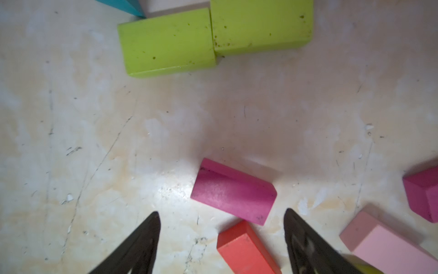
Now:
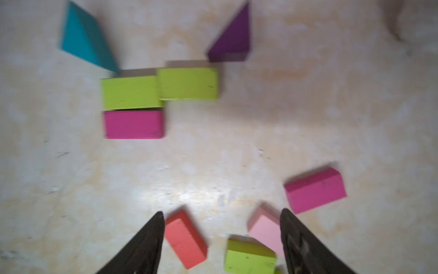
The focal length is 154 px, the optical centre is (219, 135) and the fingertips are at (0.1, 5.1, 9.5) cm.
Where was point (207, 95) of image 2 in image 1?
[297, 33]
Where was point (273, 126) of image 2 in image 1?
[394, 84]
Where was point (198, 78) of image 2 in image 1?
[280, 5]
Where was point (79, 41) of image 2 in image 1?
out of view
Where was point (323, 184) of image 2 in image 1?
out of view
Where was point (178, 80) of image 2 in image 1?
[245, 12]
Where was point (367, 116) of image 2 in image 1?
out of view
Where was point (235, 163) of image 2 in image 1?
[325, 148]
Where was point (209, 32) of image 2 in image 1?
out of view
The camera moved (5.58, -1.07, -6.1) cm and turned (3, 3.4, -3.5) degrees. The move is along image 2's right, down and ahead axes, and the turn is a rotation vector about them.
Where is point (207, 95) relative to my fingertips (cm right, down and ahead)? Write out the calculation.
Same point in image 1: (297, 33)
Lens distortion: small
With the camera's turn undone = (297, 33) rotated by (-3, -3.4, 3.5) degrees = (289, 51)
Disparity in x = 289 − 207 = 82 px
Pixels from centre = 289 − 219 = 70 px
Depth = (focal length × move right − pixels from centre × move ahead) / disparity = (154 × 5.58 − 70 × (-6.1)) / 82 = (859.32 − (-427)) / 82 = 1286.32 / 82 = 15.7 cm
Right of the camera ≈ -1.2 cm
Down from the camera ≈ -3.8 cm
From the fingertips = (right, down, depth) − fingertips = (-1.2, -3.8, 15.7) − (0.1, 5.1, 9.5) = (-1.3, -8.9, 6.2) cm
Between the fingers? no
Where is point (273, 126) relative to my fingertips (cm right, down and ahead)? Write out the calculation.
Same point in image 1: (394, 84)
Lens distortion: small
With the camera's turn undone = (394, 84) rotated by (-3, -3.4, 3.5) degrees = (375, 105)
Disparity in x = 375 − 273 = 102 px
Pixels from centre = 375 − 219 = 156 px
Depth = (focal length × move right − pixels from centre × move ahead) / disparity = (154 × 5.58 − 156 × (-6.1)) / 102 = (859.32 − (-951.6)) / 102 = 1810.92 / 102 = 17.8 cm
Right of the camera = (x − centre x) × depth / focal length = (273 − 219) × 17.8 / 154 = 6.2 cm
Down from the camera = (y − centre y) × depth / focal length = (126 − 135) × 17.8 / 154 = -1.0 cm
From the fingertips = (right, down, depth) − fingertips = (6.2, -1.0, 17.8) − (0.1, 5.1, 9.5) = (6.1, -6.1, 8.3) cm
Between the fingers? no
